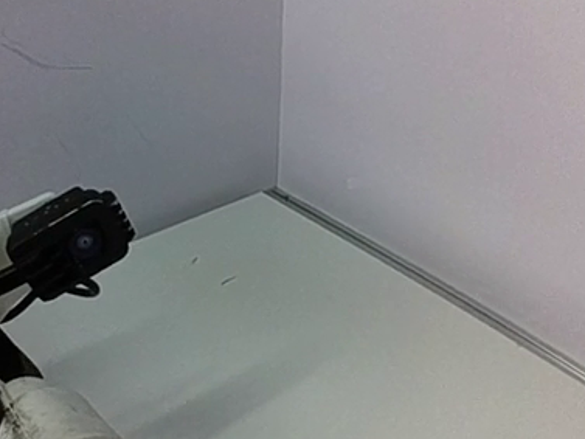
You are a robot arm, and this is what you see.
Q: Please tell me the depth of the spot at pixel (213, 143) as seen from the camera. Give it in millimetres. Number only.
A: 799
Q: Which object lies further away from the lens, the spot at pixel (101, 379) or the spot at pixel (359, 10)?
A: spot at pixel (359, 10)
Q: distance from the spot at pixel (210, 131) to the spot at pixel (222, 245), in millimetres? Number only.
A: 176
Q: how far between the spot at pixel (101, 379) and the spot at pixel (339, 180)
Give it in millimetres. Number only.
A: 467
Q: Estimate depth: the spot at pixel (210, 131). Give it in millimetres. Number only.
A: 783
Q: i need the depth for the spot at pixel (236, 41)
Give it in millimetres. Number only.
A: 754
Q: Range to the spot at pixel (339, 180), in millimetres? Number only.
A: 819
